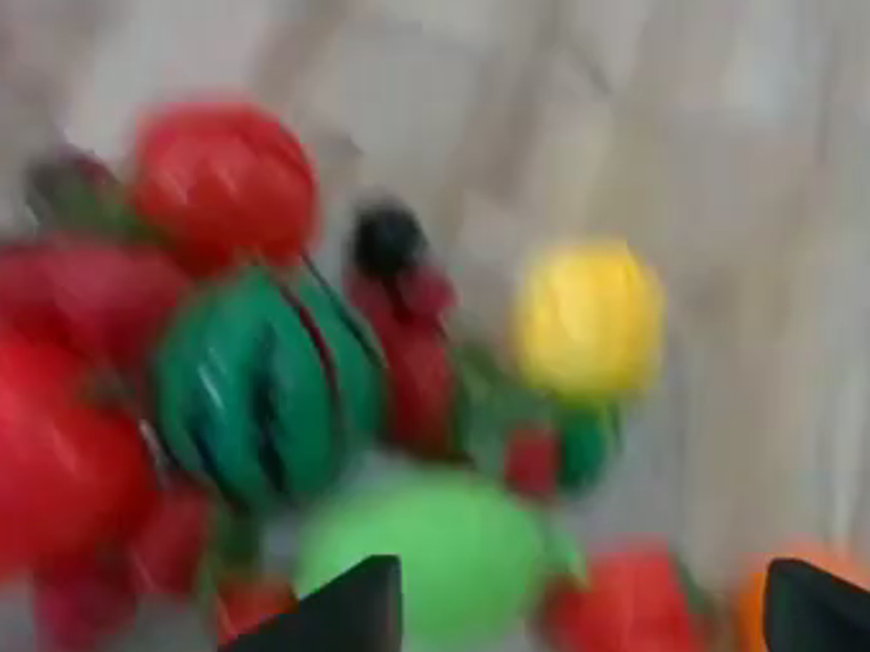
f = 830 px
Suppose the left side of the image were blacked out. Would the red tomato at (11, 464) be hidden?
yes
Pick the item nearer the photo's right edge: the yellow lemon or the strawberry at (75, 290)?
the yellow lemon
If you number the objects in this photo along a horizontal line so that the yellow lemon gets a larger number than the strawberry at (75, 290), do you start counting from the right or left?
left
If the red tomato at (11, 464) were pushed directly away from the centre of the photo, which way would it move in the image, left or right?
left
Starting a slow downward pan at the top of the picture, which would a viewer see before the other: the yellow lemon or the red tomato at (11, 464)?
the yellow lemon
